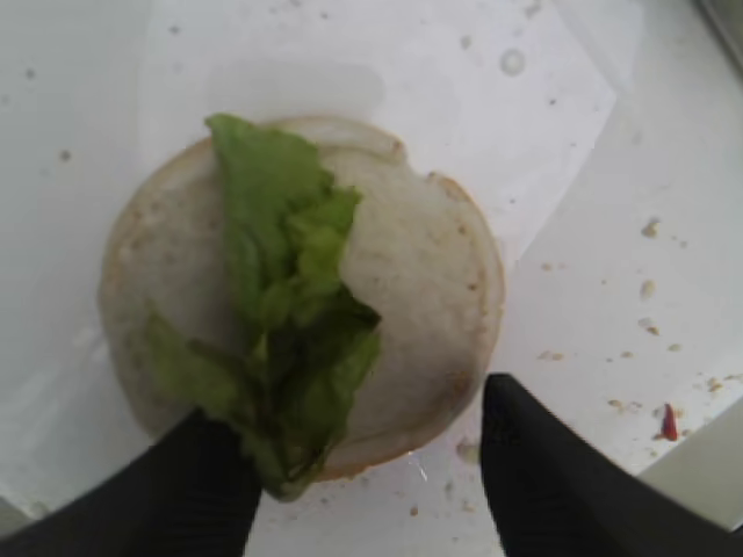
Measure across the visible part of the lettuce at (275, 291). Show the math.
Real span ≈ 5.8 cm
Endpoints: (235, 430), (317, 151)
Span in the image = sqrt((317 - 235)^2 + (430 - 151)^2) = 291 px
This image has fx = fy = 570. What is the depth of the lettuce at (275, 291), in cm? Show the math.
Depth = focal length * real span / span in the image = 570 * 5.8 / 291 = 11.4 cm
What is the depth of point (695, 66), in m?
0.137
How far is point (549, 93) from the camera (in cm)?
13.5
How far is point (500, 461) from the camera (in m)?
0.104
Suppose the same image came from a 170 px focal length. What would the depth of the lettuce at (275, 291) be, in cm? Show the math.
Depth = focal length * real span / span in the image = 170 * 5.8 / 291 = 3.4 cm
